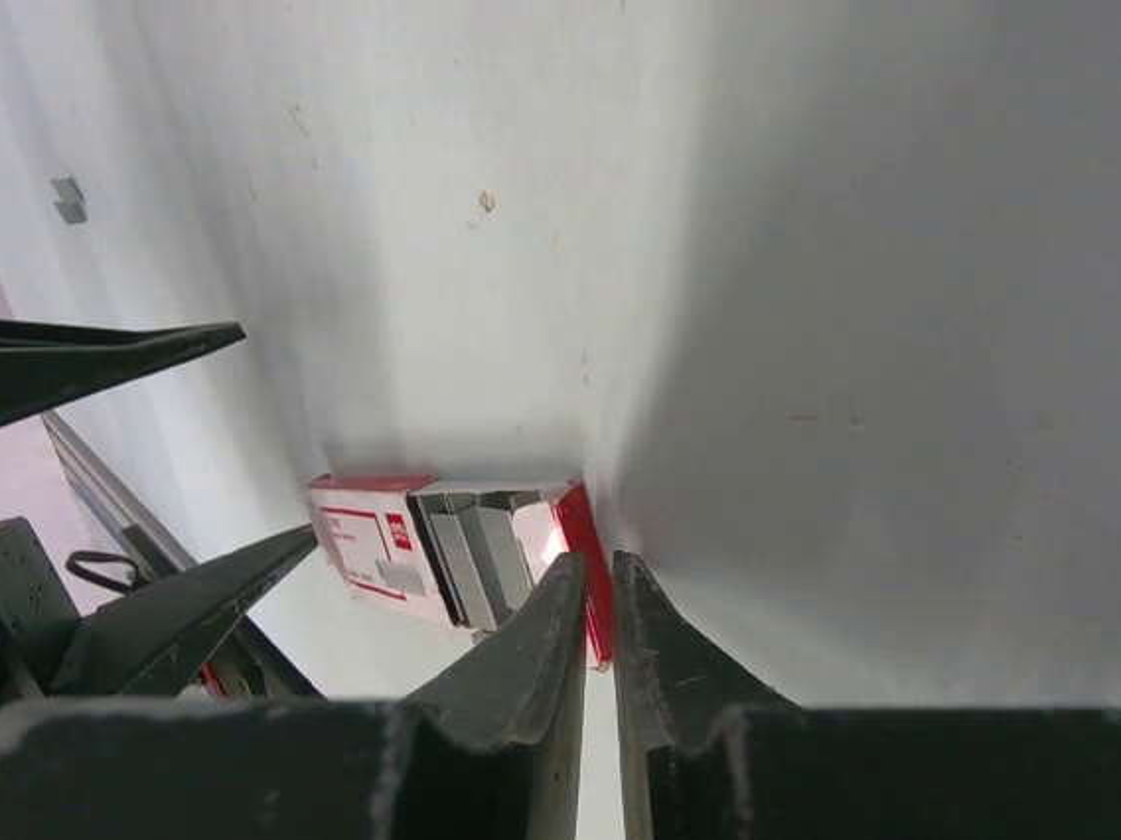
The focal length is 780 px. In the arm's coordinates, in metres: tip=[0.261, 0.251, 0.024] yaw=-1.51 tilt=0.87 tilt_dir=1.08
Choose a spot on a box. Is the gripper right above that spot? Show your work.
Box: pixel (452, 553)
Where the gripper would land: (622, 552)
Offset right in the picture ≈ -0.051 m
Offset up in the picture ≈ -0.020 m
Picture right, in the arm's axes = (cos(yaw), sin(yaw)) = (cos(-1.51), sin(-1.51)) = (0.061, -0.998)
Picture up, in the arm's axes = (-sin(yaw), cos(yaw)) = (0.998, 0.061)
Move = offset right × picture right + offset up × picture up = -0.051 × (0.061, -0.998) + (-0.020) × (0.998, 0.061) = (-0.023, 0.050) m
Target = tip + move = (0.261, 0.251) + (-0.023, 0.050) = (0.238, 0.301) m
Length of the move = √((-0.023)² + 0.050²) = 0.055 m
Lined up (within 0.02 m)? 0.055 ≥ 0.02, so no
